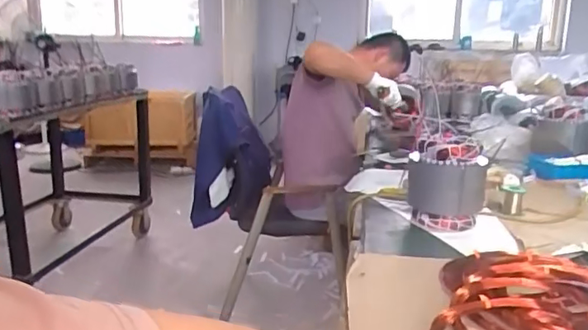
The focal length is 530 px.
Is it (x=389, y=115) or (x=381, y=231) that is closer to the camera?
(x=381, y=231)

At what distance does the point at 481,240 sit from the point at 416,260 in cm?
29.0

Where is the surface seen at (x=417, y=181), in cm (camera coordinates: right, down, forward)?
(28.6, 3.9, 123.8)

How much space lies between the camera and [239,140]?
2220mm

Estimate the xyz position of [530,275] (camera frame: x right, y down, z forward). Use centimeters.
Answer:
(36.7, 17.3, 82.8)

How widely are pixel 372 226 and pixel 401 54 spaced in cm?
126.3

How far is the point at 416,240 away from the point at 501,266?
0.998 feet

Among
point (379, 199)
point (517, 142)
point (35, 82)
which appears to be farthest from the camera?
point (35, 82)

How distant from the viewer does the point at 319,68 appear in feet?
6.510

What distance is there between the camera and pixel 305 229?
2336 millimetres

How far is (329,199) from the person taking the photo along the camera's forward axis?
221.2 cm

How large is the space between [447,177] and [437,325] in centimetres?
53.8

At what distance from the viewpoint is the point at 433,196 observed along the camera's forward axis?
124.5 cm

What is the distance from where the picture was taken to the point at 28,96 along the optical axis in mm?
2281

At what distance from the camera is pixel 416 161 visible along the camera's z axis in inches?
47.03

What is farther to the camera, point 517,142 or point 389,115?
point 389,115

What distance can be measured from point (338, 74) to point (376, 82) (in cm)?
17.9

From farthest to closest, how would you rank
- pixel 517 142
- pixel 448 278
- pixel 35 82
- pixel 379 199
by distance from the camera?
pixel 35 82 > pixel 517 142 > pixel 379 199 > pixel 448 278

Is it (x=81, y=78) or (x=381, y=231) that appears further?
(x=81, y=78)

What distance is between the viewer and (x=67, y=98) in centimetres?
241.8

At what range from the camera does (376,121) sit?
8.709 feet

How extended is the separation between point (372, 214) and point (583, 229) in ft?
1.523

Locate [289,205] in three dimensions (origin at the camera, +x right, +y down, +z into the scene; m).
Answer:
(-0.020, 0.178, 2.372)
